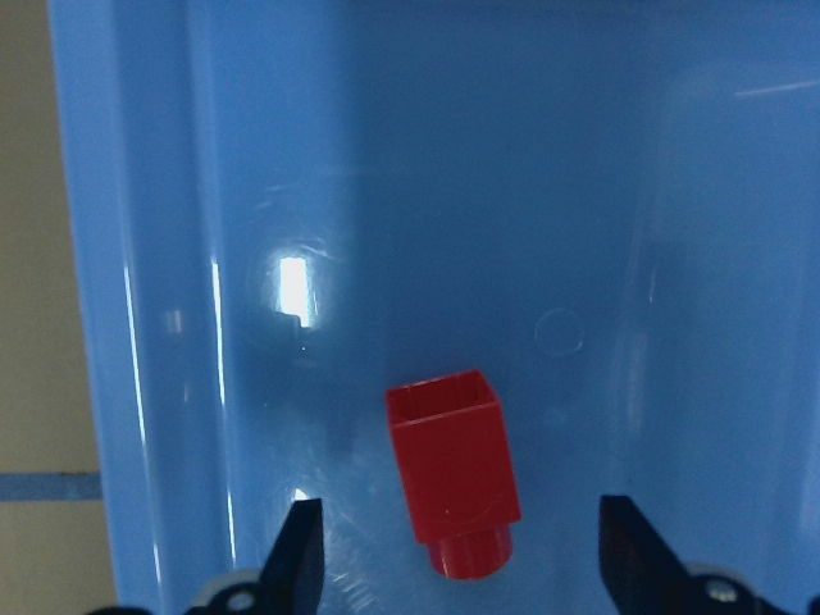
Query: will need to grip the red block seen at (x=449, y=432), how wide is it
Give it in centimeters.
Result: 3.0 cm
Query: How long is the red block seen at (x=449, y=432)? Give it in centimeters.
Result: 5.9 cm
